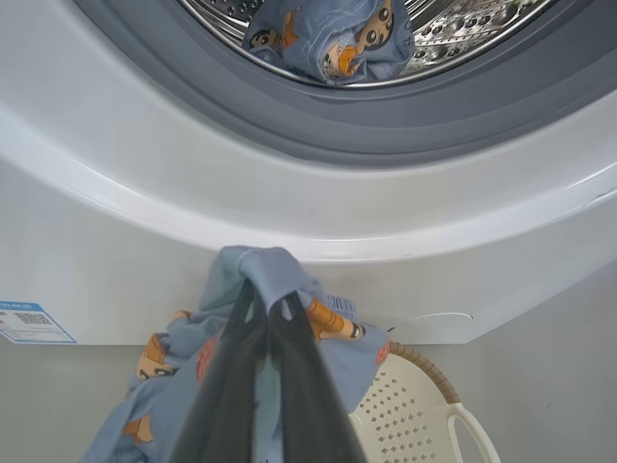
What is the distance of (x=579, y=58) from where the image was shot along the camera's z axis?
0.587 feet

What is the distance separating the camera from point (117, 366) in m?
0.334

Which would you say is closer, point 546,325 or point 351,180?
point 351,180

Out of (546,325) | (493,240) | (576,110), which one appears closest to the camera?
(576,110)

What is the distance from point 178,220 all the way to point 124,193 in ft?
0.110

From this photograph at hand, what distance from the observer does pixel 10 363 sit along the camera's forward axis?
0.997 feet

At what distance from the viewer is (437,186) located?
0.202 m

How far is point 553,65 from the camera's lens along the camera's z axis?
18.6cm

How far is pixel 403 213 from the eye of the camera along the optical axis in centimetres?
21.9

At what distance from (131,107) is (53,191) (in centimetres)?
6.0

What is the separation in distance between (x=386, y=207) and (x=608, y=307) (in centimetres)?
65.2

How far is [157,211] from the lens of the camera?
0.565 ft

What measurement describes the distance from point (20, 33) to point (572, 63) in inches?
10.40

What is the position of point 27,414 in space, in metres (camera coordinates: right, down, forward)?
(-0.286, 0.188, 0.285)

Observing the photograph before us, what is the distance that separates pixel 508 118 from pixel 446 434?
0.263 metres

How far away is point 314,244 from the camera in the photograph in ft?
0.740

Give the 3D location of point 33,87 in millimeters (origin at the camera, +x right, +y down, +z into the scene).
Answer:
(-106, -56, 107)

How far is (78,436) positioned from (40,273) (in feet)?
0.705

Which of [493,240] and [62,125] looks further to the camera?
[493,240]

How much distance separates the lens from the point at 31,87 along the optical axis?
0.349 ft

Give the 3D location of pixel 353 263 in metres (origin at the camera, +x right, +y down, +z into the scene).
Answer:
(0.032, 0.024, 0.238)

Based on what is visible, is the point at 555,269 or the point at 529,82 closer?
the point at 529,82

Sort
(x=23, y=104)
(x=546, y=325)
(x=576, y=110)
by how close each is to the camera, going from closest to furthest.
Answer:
1. (x=23, y=104)
2. (x=576, y=110)
3. (x=546, y=325)
